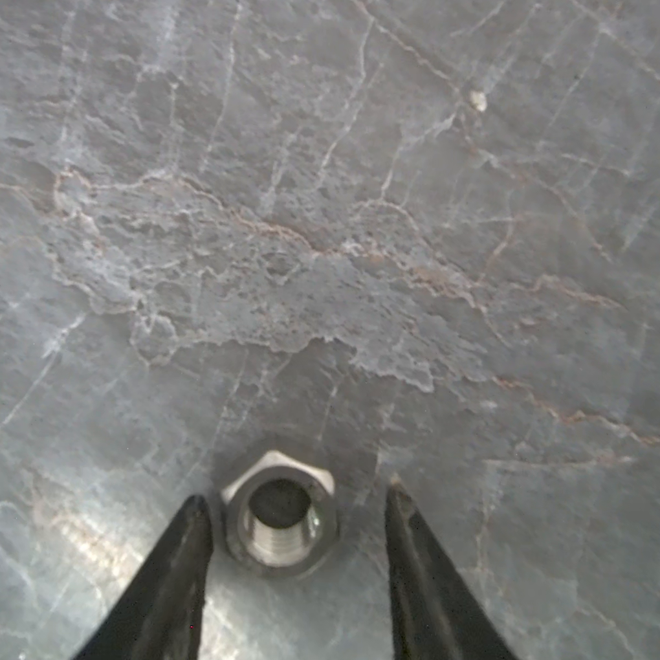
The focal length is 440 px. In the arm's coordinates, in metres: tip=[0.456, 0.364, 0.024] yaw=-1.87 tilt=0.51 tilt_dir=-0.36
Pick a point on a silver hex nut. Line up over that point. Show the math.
Silver hex nut: at (279, 525)
Spot straight below the gripper: (305, 515)
Error right in the image ≈ -0.006 m
Error up in the image ≈ -0.002 m
Image right, in the arm's axes = (cos(yaw), sin(yaw)) = (cos(-1.87), sin(-1.87)) = (-0.295, -0.956)
Image up, in the arm's axes = (-sin(yaw), cos(yaw)) = (0.956, -0.295)
Move = error right · image right + error up · image up = -0.006 · (-0.295, -0.956) + (-0.002) · (0.956, -0.295) = (0.000, 0.006) m
Goal = tip + move = (0.456, 0.364) + (0.000, 0.006) = (0.456, 0.370) m
Length of the move = √(0.000² + 0.006²) = 0.006 m
Lined up already (within 0.02 m)? 0.006 < 0.02, so yes
